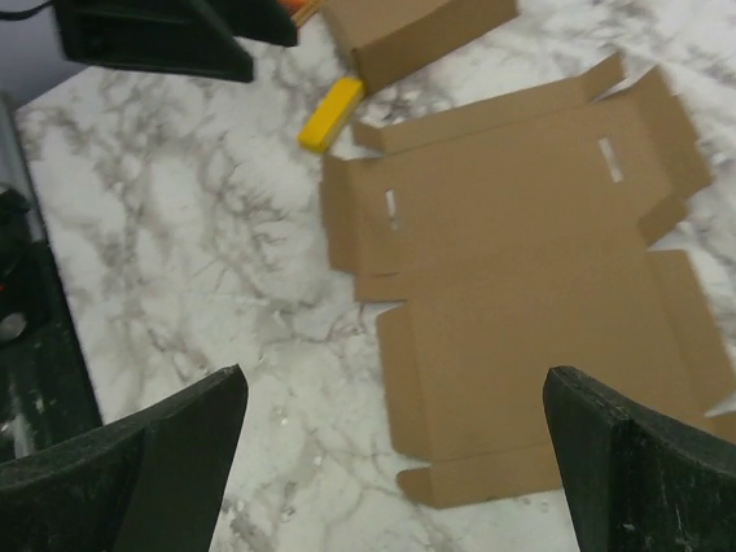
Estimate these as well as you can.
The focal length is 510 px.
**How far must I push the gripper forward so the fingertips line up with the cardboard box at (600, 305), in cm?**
about 17.0 centimetres

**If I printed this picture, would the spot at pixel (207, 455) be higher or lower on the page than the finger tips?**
lower

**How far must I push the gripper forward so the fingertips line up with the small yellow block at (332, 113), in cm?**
about 39.8 centimetres

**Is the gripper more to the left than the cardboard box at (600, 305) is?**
yes

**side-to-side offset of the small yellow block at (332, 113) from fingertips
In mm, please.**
72 millimetres to the left

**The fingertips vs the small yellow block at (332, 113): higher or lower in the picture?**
lower

